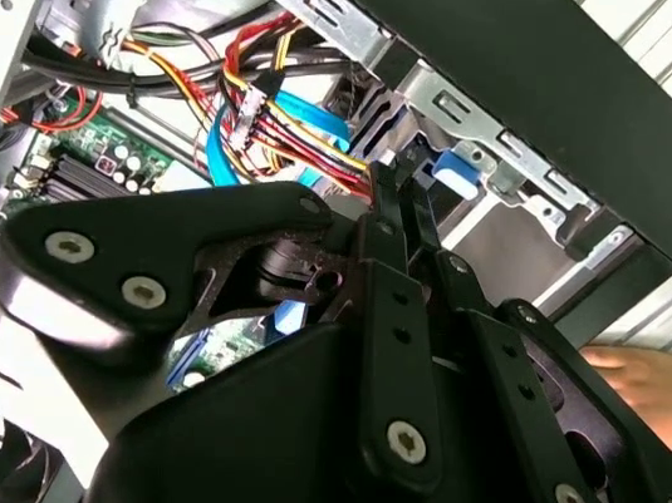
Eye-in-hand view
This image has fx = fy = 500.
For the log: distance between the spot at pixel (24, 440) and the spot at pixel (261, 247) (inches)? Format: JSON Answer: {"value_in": 14.2}
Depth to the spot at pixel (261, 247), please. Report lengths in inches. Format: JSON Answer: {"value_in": 4.5}
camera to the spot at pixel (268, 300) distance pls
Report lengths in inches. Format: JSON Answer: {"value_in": 4.8}
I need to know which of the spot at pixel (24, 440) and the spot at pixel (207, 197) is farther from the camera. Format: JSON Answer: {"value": "spot at pixel (24, 440)"}
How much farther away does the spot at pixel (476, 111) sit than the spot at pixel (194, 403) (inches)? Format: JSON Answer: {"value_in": 3.3}
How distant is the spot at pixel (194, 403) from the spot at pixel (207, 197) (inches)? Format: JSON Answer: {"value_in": 1.9}
